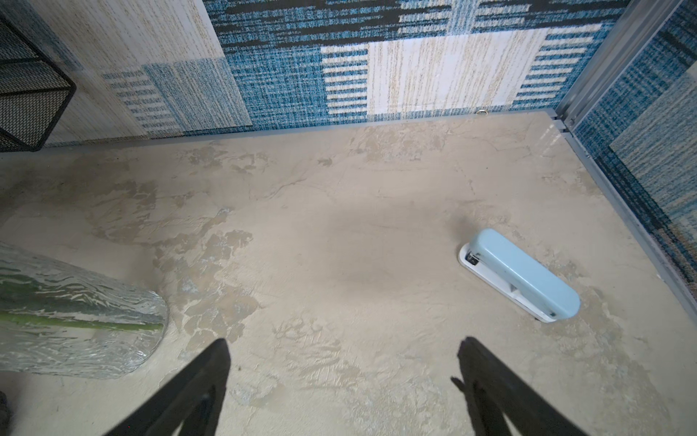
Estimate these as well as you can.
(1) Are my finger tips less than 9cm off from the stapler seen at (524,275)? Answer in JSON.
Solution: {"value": false}
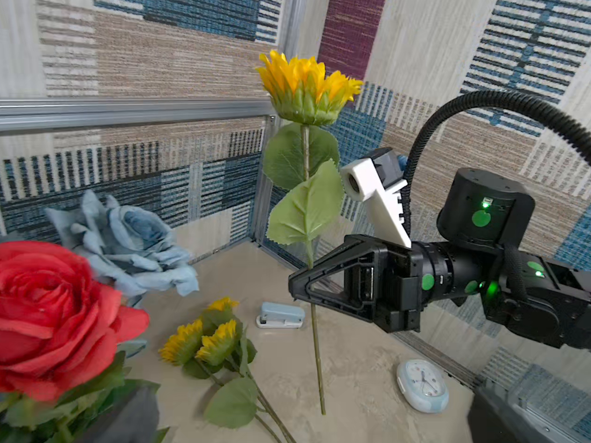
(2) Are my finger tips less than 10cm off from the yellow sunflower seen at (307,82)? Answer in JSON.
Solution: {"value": false}
